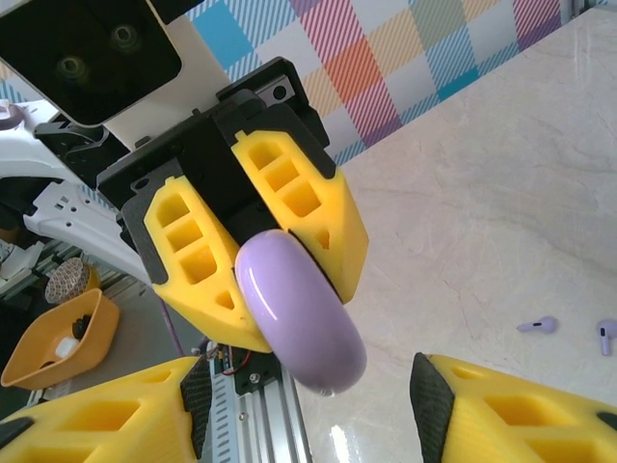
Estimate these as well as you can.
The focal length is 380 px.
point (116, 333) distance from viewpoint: 76 cm
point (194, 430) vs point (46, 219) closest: point (194, 430)
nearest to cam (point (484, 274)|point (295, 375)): point (295, 375)
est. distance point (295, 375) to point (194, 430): 3 cm
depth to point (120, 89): 12 cm
